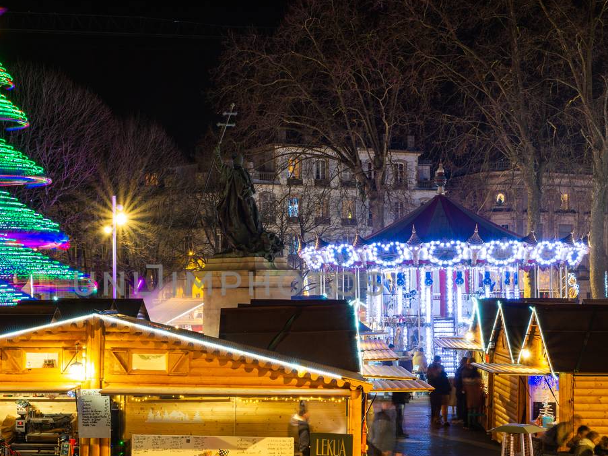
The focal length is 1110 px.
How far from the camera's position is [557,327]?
1871 cm

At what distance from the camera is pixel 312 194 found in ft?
179

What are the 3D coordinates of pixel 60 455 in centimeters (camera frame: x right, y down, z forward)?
(-330, 309, 1475)

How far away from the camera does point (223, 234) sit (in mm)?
23254

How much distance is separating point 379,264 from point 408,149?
43.9m

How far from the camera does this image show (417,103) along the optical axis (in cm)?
3467

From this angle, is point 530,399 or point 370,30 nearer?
point 530,399

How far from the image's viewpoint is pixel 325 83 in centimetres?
3390

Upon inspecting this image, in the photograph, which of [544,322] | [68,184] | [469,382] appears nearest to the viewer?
[544,322]

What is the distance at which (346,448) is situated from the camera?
14.3 m

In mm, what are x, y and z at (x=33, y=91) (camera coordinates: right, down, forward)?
(-9806, -4965, 39876)

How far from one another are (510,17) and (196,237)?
25.8m

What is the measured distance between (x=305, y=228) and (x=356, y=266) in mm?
21539

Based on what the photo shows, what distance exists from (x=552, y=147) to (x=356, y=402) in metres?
21.2

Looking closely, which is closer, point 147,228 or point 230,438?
point 230,438

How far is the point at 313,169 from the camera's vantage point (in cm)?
5609

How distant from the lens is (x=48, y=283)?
30.5 meters

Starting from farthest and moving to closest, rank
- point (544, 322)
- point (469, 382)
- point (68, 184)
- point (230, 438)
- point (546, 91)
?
point (68, 184)
point (546, 91)
point (469, 382)
point (544, 322)
point (230, 438)

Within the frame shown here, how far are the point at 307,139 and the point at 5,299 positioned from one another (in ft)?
49.6

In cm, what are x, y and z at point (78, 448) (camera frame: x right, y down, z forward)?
(-308, 302, 1488)

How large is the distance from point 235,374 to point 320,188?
40940 mm

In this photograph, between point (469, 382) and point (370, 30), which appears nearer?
point (469, 382)

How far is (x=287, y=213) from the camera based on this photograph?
52758 mm
